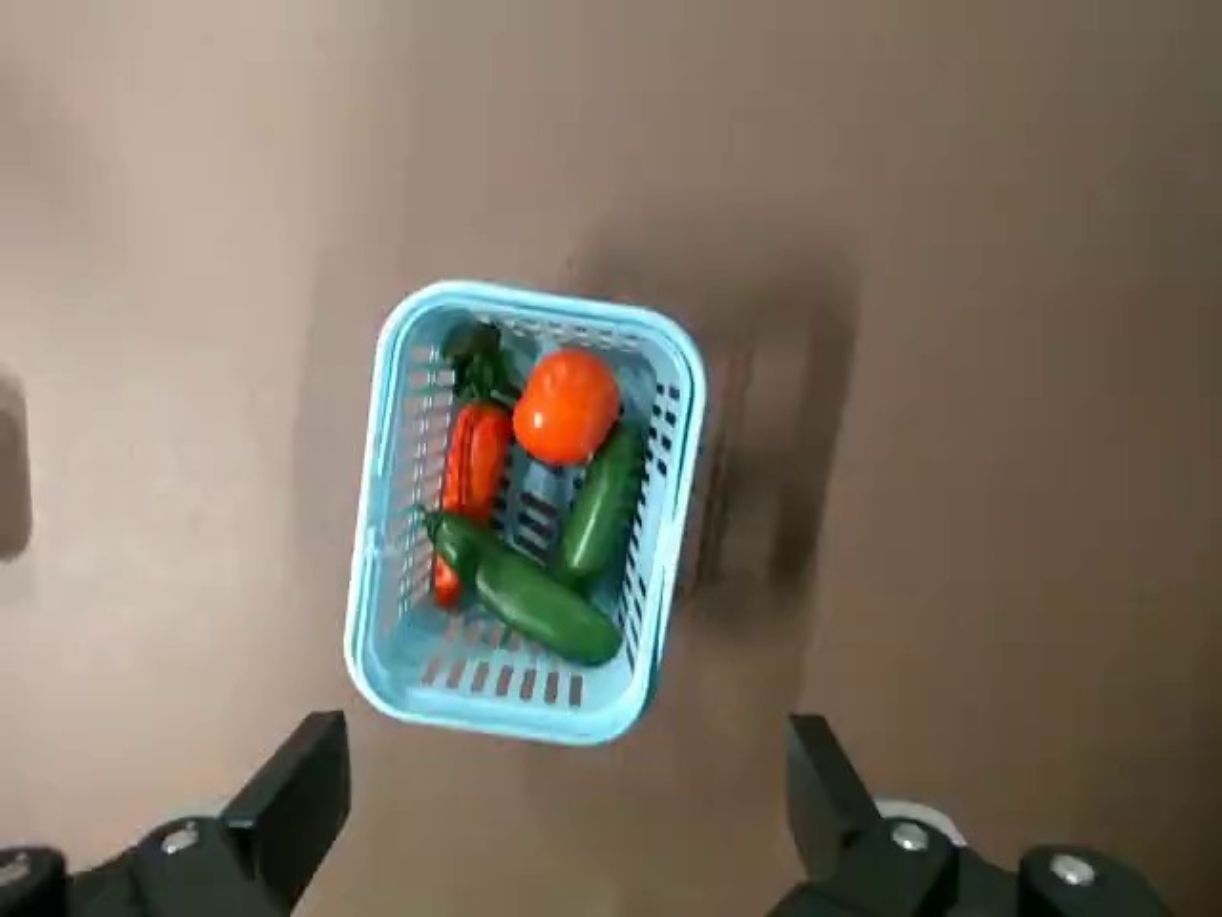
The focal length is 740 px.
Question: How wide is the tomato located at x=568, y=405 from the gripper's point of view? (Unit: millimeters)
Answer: 68

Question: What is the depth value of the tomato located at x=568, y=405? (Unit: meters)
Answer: 0.521

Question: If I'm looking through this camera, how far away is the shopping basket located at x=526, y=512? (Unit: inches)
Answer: 23.8

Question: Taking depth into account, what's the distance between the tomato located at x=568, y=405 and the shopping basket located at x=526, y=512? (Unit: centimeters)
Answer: 12.3

